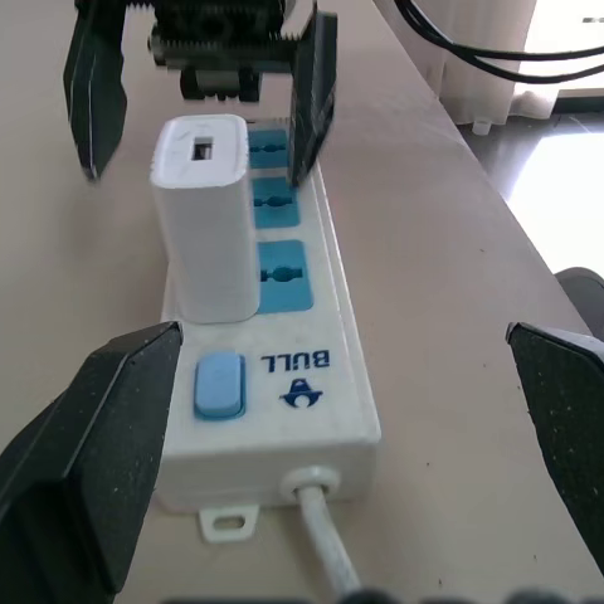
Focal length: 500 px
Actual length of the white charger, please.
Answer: 5.8 cm
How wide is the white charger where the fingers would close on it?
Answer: 2.3 cm
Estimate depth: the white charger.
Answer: 12.0 cm
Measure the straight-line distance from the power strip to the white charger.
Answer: 4.6 cm
